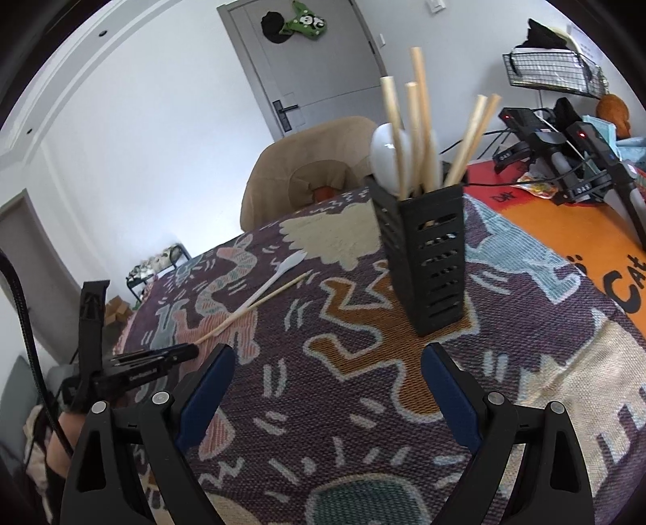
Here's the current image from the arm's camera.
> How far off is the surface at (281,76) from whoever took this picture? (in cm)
Depth: 118 centimetres.
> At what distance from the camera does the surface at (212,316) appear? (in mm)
Estimated at 323 millimetres.
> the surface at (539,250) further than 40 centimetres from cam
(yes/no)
no
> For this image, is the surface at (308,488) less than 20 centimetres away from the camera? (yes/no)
yes
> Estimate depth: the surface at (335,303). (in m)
About 0.26 metres.
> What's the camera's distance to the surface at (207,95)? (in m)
1.16 metres or so.
